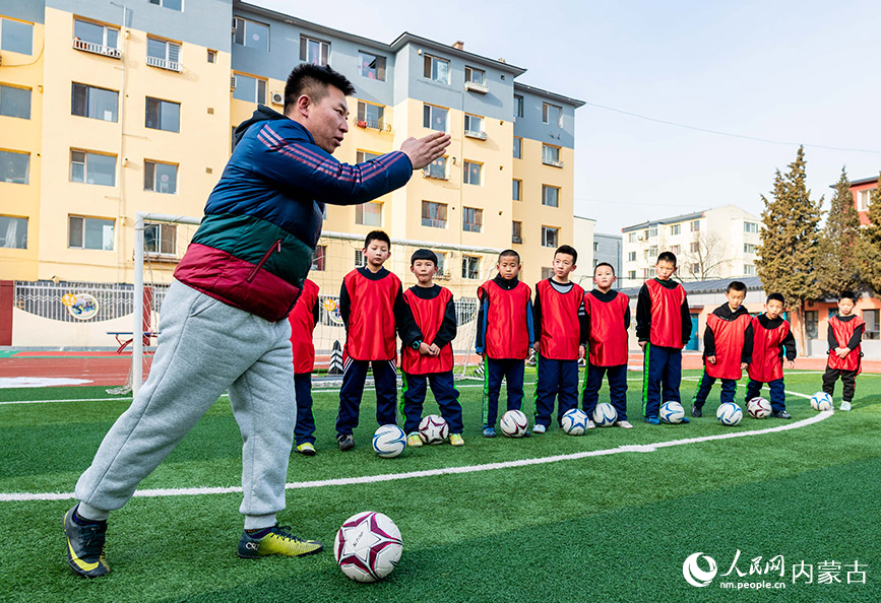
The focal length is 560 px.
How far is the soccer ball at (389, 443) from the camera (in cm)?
452.7
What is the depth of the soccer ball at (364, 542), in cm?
230.9
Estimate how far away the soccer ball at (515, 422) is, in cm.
545.7
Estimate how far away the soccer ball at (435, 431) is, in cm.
516.0
